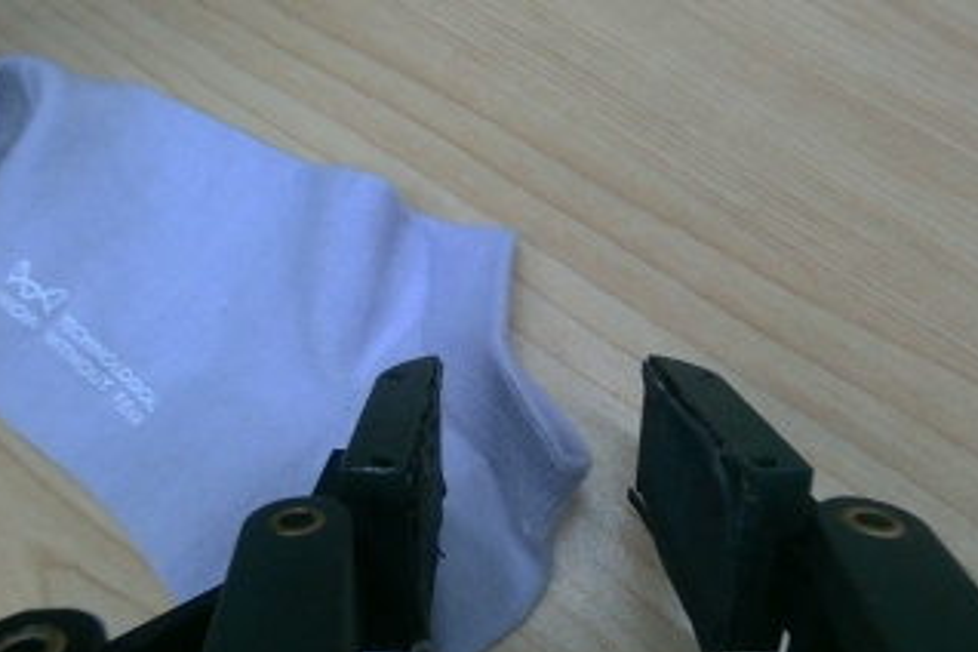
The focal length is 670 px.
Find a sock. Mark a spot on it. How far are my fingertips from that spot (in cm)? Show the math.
Where the fingertips would meet: pixel (537, 407), depth ≈ 11.2 cm
Sock: pixel (167, 284), depth ≈ 14.3 cm
Ahead = object depth - fingertip depth = 14.3 - 11.2 = 3.1 cm
Right of the fingertips ≈ -7.7 cm
Down from the fingertips ≈ -2.5 cm
Straight-line distance = √(ahead² + right² + down²) = √(3.1² + (-7.7)² + (-2.5)²) = 8.7 cm
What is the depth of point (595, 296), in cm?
13.6
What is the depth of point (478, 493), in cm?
10.0
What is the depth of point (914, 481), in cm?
11.6
